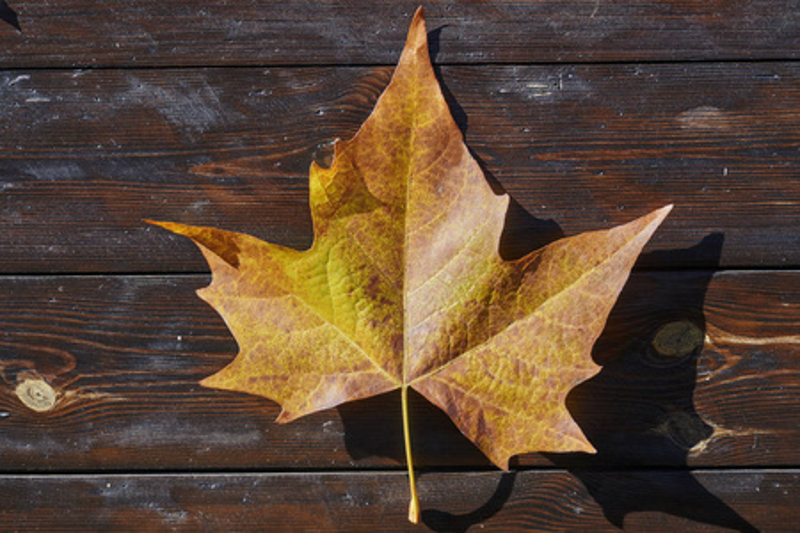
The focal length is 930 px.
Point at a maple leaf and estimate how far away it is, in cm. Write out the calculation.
Pixel: (418, 286)
Opposite edges: (155, 222), (596, 336)
Span in pixels = sqrt((596 - 155)**2 + (336 - 222)**2) = 455 px
Real span ~ 15.5 cm
Depth = focal length * real span / span in pixels = 930 * 15.5 / 455 = 31.7 cm
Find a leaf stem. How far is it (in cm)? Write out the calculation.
Pixel: (409, 461)
Opposite edges: (404, 386), (415, 523)
Span in pixels = sqrt((415 - 404)**2 + (523 - 386)**2) = 137 px
Real span ~ 4.8 cm
Depth = focal length * real span / span in pixels = 930 * 4.8 / 137 = 32.6 cm
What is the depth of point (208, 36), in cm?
34.7
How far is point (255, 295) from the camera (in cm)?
31.5
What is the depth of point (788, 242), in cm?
34.8
